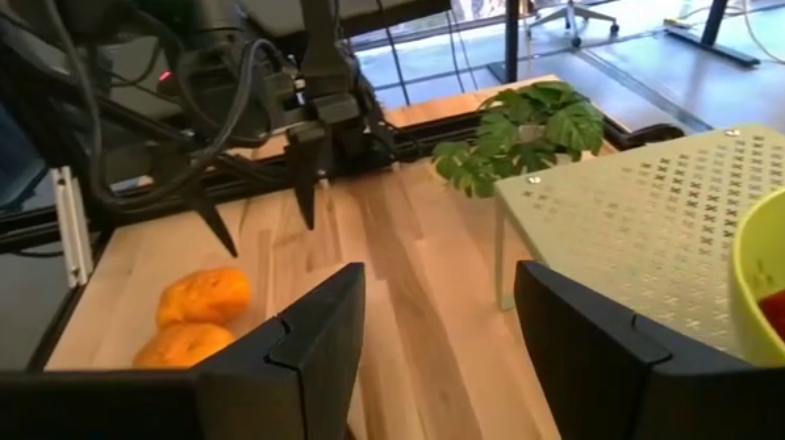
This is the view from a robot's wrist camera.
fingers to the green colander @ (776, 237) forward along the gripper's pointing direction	7.1 cm
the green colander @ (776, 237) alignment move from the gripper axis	15.0 cm to the right, 2.2 cm down
